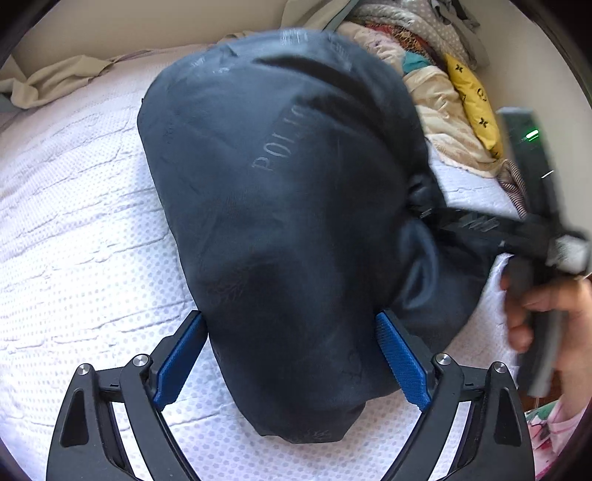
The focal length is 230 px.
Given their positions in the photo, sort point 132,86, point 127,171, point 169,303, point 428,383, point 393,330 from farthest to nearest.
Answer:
point 132,86 > point 127,171 > point 169,303 > point 393,330 > point 428,383

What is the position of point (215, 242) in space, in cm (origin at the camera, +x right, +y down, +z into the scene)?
(-3.3, -0.4, 9.7)

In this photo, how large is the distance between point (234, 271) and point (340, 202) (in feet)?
0.18

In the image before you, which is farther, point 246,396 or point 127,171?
point 127,171

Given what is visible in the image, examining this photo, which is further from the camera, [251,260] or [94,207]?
[94,207]

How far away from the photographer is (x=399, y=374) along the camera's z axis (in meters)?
0.08

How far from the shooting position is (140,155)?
0.22 m

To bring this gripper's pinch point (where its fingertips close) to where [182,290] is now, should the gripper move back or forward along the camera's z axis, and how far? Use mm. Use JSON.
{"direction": "forward", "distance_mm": 31}

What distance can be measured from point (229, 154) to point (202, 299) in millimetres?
70

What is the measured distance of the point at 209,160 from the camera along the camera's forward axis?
99 millimetres

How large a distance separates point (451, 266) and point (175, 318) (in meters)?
0.20

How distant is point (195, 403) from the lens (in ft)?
0.39

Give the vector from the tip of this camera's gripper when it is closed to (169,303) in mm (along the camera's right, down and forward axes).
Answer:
(-90, 4, 22)

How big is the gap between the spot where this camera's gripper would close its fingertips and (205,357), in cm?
7.0

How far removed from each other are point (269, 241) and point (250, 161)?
3.7 centimetres

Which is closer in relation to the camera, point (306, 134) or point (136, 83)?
point (306, 134)

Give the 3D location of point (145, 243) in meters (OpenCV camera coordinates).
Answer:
(-0.125, -0.007, 0.171)

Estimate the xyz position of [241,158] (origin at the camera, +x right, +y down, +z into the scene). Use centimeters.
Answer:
(-2.1, -4.2, 9.4)

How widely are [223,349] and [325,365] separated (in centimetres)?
5.0

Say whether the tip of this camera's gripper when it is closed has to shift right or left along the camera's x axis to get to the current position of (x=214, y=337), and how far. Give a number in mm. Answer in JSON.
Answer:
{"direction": "left", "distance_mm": 37}

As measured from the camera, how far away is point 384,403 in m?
0.14

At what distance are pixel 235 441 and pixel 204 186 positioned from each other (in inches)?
6.25

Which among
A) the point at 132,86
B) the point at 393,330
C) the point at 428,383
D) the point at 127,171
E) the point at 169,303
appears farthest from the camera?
the point at 132,86

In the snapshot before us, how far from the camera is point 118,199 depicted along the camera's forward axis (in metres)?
0.18

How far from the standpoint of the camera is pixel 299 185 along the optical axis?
9.2 cm

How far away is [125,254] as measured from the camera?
15.8 centimetres

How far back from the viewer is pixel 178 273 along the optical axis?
0.552 feet
